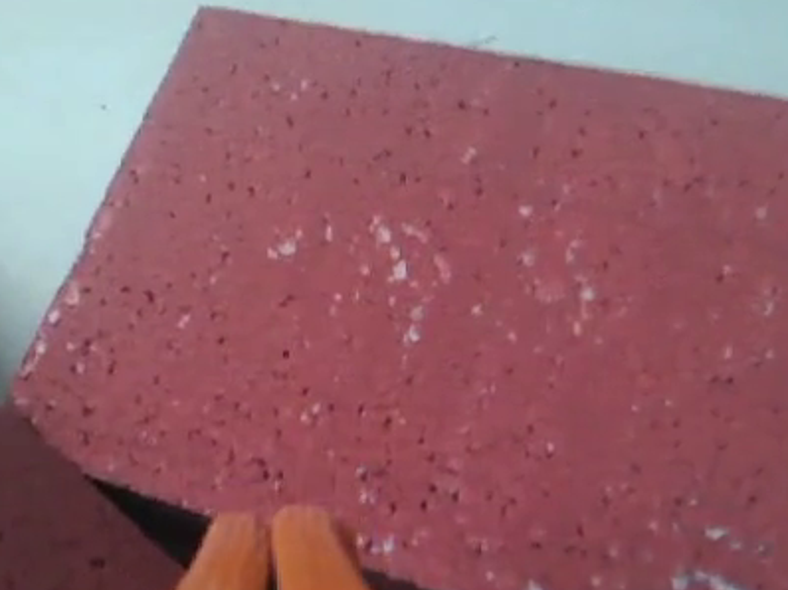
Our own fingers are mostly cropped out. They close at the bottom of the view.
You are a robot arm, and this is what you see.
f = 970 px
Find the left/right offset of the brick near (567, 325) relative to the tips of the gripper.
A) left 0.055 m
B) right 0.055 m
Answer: B
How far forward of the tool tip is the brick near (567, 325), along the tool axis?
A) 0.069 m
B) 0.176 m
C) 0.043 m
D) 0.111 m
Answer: A
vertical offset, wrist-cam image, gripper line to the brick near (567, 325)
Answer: up 0.008 m
